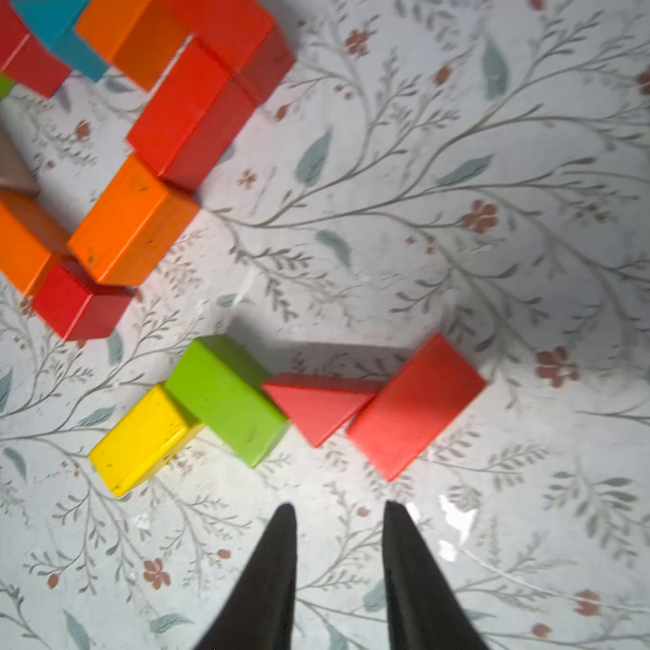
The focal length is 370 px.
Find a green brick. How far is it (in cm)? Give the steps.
Position in the image: (216, 380)
Edges: (185, 352), (280, 437)
Size in the image = sqrt((280 - 185)**2 + (437 - 352)**2) = 127 px
Actual size ~ 6.1 cm
Depth = focal length * actual size / size in the image = 370 * 6.1 / 127 = 17.8 cm
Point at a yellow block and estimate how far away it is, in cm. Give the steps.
Position in the image: (137, 448)
Edges: (120, 421), (164, 465)
Size in the image = sqrt((164 - 120)**2 + (465 - 421)**2) = 62 px
Actual size ~ 3.1 cm
Depth = focal length * actual size / size in the image = 370 * 3.1 / 62 = 18.5 cm
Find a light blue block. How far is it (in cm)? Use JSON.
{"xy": [51, 30], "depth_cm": 19.6}
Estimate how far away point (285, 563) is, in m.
0.079
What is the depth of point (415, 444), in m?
0.158
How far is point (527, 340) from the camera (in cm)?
17.5
